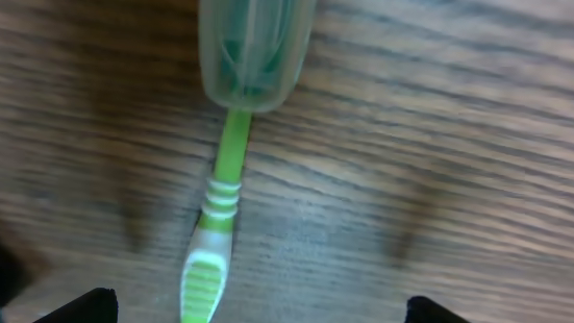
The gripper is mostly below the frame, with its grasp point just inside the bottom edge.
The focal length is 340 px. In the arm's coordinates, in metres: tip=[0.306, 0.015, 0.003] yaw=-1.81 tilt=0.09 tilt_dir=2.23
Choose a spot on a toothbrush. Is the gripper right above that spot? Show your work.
Toothbrush: at (211, 259)
Where the gripper would land: (259, 273)
Offset right in the image ~ -0.012 m
Offset up in the image ~ 0.015 m
Image right, in the arm's axes = (cos(yaw), sin(yaw)) = (cos(-1.81), sin(-1.81)) = (-0.237, -0.972)
Image up, in the arm's axes = (-sin(yaw), cos(yaw)) = (0.972, -0.237)
Move = offset right * image right + offset up * image up = -0.012 * (-0.237, -0.972) + 0.015 * (0.972, -0.237) = (0.017, 0.008) m
Target = tip + move = (0.306, 0.015) + (0.017, 0.008) = (0.323, 0.023) m
Length of the move = sqrt(0.017**2 + 0.008**2) = 0.019 m
Lined up (within 0.02 m)? 0.019 < 0.02, so yes
